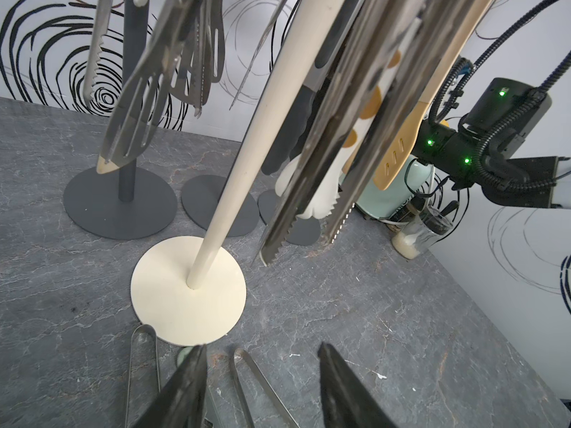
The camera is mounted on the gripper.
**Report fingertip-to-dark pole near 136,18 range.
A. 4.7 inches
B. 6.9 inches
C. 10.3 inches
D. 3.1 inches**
C. 10.3 inches

